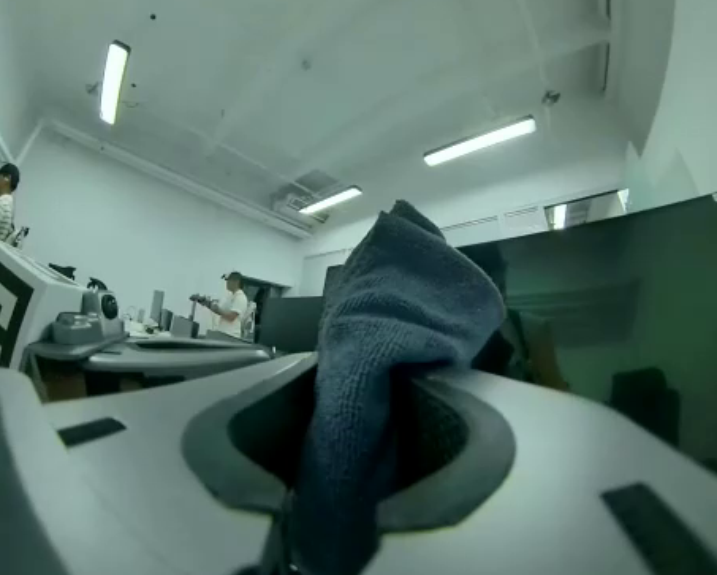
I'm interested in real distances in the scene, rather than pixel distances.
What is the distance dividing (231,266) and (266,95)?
2.771 m

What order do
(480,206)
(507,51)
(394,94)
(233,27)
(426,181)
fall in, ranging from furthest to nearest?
1. (426,181)
2. (480,206)
3. (394,94)
4. (507,51)
5. (233,27)

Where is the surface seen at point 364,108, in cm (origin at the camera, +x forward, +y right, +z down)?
(243.5, 9.8, -220.1)

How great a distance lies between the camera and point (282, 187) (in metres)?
4.153

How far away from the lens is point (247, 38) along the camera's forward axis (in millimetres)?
1370

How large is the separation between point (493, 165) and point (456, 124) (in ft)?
2.451

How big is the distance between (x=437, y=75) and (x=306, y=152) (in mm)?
2221

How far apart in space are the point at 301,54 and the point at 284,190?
2.769 m

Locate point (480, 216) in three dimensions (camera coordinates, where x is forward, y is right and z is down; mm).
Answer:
(2663, 1507, -823)

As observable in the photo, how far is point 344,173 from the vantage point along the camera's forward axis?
3881mm

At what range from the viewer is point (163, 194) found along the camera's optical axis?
9.219 ft

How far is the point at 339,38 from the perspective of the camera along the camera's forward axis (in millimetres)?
1497

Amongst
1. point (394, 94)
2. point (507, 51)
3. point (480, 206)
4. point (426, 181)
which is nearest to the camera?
point (507, 51)

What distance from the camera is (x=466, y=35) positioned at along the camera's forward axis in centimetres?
139.2

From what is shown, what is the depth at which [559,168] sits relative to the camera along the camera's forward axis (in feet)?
6.751

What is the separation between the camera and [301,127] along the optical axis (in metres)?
2.741

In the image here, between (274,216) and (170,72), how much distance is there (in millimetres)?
2774

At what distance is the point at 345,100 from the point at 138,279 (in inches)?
146.92

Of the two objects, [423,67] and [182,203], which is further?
[182,203]

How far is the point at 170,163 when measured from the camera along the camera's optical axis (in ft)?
9.049

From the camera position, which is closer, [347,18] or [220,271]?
[347,18]

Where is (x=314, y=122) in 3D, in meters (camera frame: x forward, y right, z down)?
(2.667, -0.593, -2.180)

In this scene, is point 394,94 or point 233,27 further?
point 394,94
